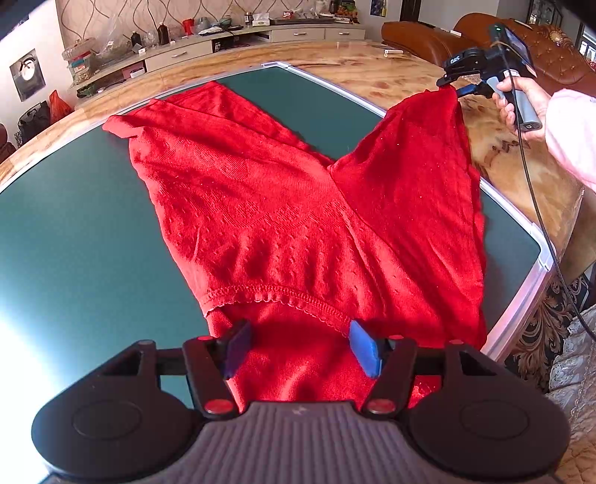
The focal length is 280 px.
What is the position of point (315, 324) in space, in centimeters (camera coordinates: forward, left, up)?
(16.6, -1.0, -4.2)

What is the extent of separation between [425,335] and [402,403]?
11.1 centimetres

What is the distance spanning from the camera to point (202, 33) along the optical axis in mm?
1405

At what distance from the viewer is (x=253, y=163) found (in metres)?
0.253

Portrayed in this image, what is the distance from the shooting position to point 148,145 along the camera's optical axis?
10.16 inches

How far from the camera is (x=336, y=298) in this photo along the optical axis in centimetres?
17.6

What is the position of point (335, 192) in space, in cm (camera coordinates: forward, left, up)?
(22.6, -3.0, 5.3)

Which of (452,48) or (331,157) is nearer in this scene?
(331,157)

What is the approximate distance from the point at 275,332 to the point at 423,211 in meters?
0.167

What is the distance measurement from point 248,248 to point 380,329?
106 millimetres

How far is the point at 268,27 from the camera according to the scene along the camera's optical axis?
4.991 ft

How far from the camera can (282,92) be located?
0.399 m

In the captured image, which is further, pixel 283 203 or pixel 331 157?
pixel 331 157

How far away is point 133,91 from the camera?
476 millimetres

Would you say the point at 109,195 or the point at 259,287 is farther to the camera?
the point at 109,195

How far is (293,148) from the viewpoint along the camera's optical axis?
277 mm

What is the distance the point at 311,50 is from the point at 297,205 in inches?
27.12

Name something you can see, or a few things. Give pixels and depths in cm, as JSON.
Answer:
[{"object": "low cabinet", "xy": [224, 45], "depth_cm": 154.5}, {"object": "green mat", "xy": [75, 231], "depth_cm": 22.0}]
